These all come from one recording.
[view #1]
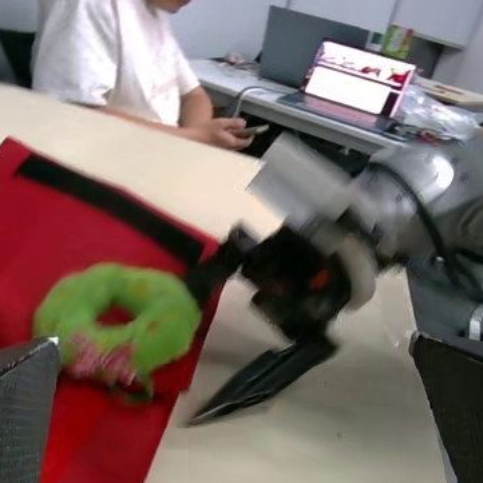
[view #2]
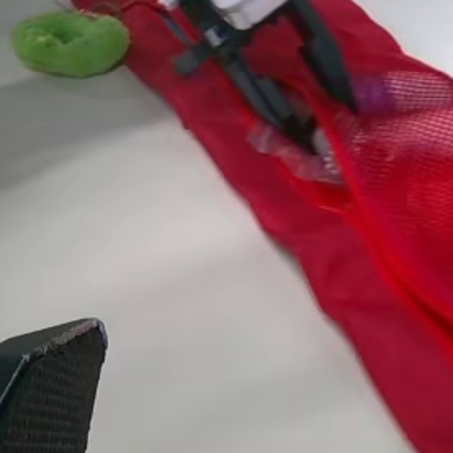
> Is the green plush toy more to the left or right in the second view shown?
left
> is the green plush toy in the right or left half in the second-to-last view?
left
